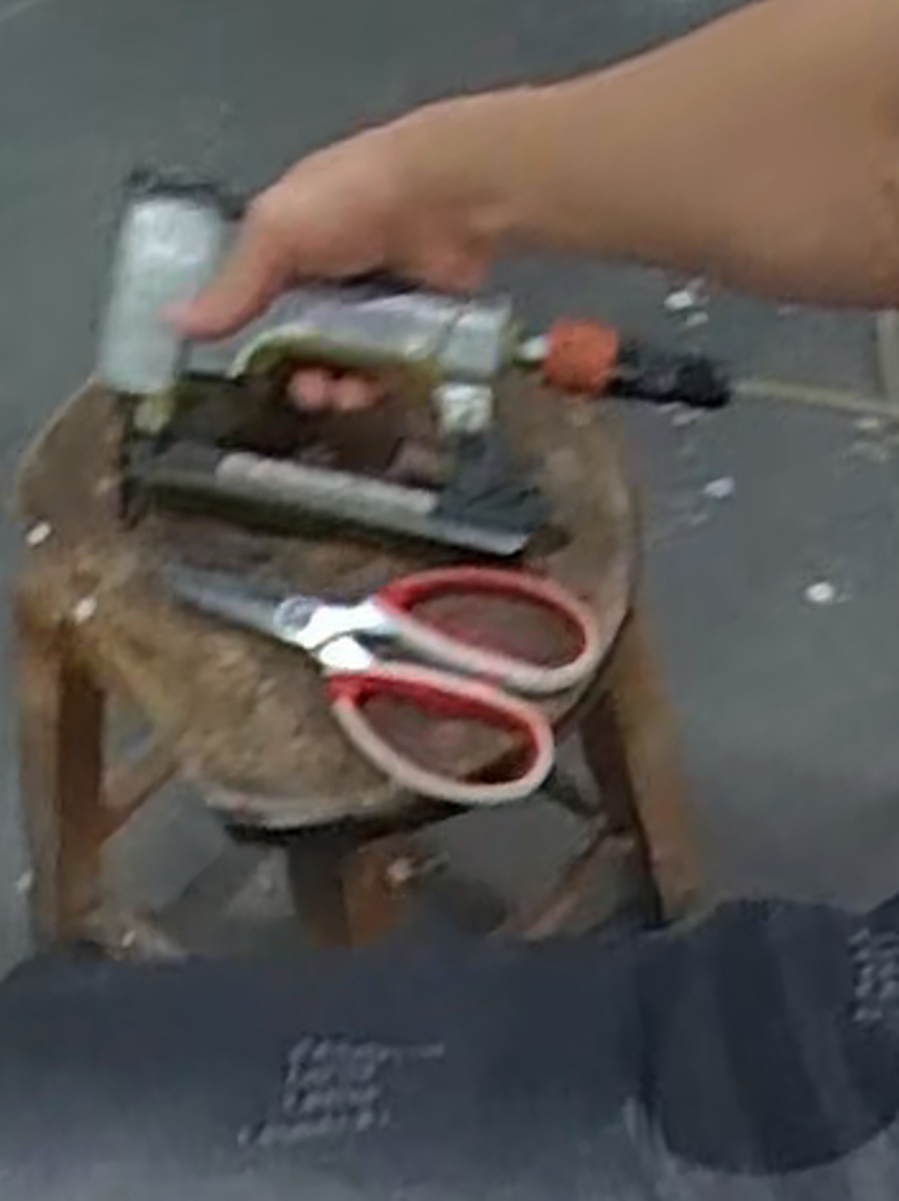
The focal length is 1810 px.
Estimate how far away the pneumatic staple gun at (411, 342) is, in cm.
73.8
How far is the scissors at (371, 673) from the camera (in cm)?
73.0
